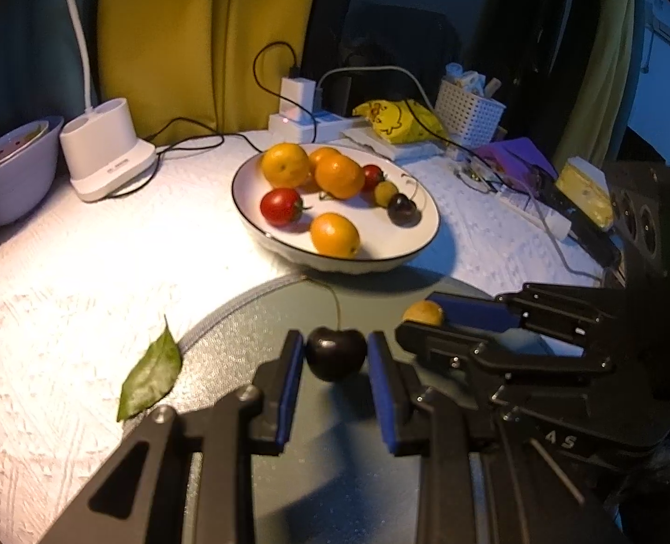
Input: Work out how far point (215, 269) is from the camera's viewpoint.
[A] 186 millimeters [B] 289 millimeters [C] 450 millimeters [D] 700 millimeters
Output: [A]
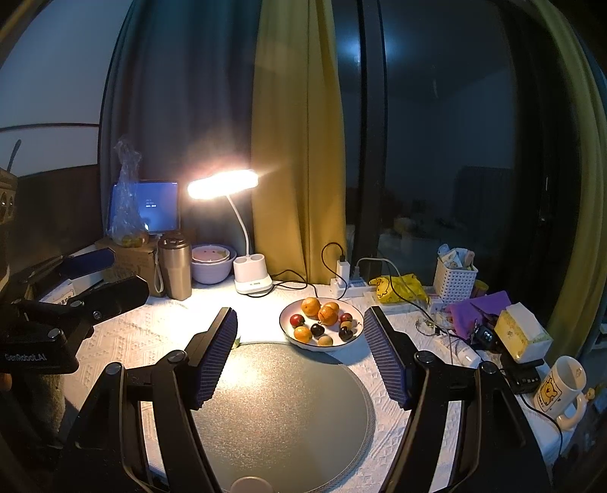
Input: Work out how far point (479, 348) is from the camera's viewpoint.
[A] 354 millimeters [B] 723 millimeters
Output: [A]
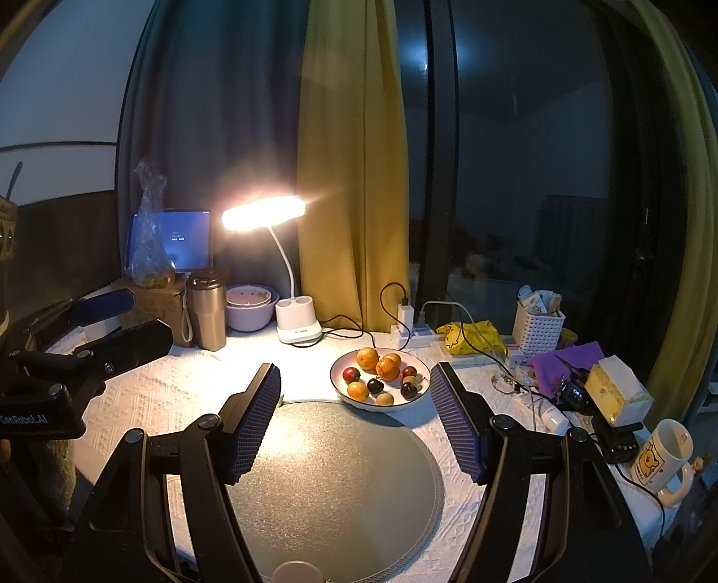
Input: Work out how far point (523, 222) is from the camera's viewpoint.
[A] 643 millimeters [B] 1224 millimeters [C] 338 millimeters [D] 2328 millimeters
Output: [A]
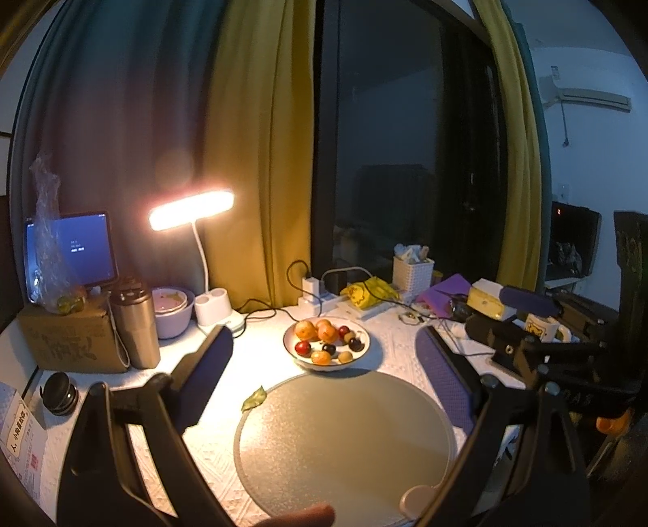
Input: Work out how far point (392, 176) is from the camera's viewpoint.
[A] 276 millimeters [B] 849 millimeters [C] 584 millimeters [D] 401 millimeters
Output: [B]
